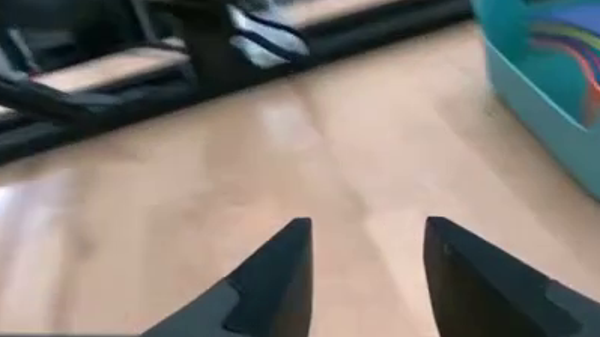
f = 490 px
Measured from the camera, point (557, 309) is 6.3 centimetres away.
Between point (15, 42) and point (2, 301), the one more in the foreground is point (2, 301).
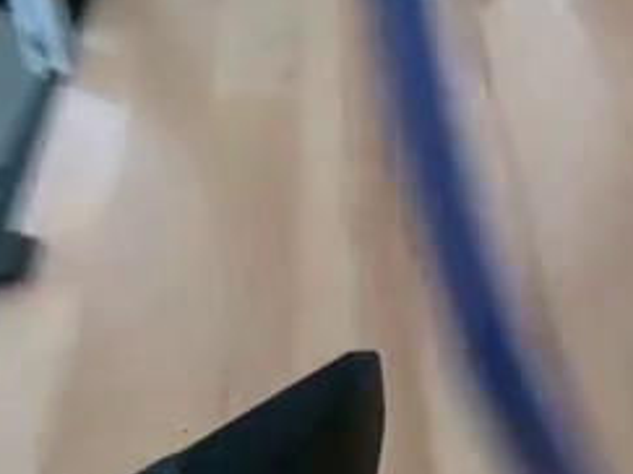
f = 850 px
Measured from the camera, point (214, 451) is 7.9 centimetres away.
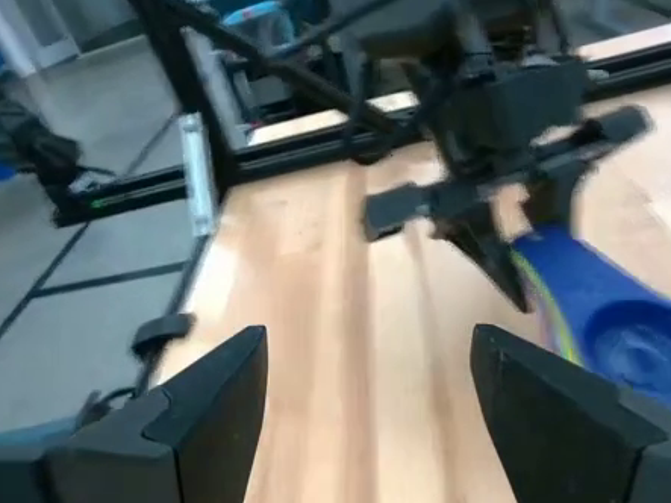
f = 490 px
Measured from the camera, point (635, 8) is 288.6 centimetres away.
